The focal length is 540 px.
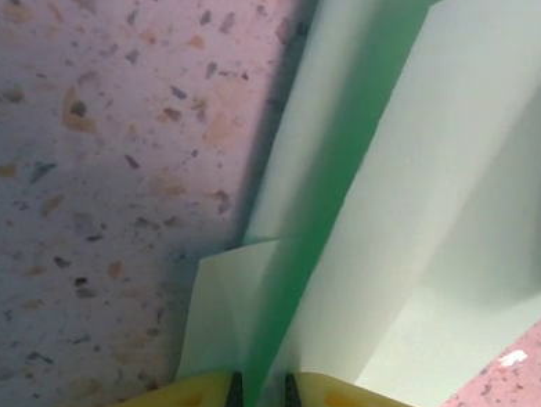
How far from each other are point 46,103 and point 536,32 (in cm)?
8.7

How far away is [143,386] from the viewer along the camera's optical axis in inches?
3.40

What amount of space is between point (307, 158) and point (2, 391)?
0.186 ft

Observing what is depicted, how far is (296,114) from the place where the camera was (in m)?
0.084

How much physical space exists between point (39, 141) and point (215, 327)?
0.128 feet

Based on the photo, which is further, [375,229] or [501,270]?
[501,270]

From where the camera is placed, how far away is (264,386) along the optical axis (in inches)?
3.63

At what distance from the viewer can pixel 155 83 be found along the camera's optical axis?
0.075m

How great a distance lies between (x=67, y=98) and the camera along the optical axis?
0.070 meters

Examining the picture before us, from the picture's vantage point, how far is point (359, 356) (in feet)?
0.335

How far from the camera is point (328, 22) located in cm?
8.2

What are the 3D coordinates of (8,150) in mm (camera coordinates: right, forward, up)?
(-34, 68, 7)

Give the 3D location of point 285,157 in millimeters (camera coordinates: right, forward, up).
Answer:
(2, 84, 7)

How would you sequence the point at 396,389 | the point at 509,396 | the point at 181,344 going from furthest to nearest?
the point at 509,396 > the point at 396,389 > the point at 181,344

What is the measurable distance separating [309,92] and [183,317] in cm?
4.1

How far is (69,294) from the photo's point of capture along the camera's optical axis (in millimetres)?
77

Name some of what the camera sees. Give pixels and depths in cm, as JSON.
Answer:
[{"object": "paper", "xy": [465, 144], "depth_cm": 10.0}]

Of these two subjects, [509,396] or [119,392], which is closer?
[119,392]
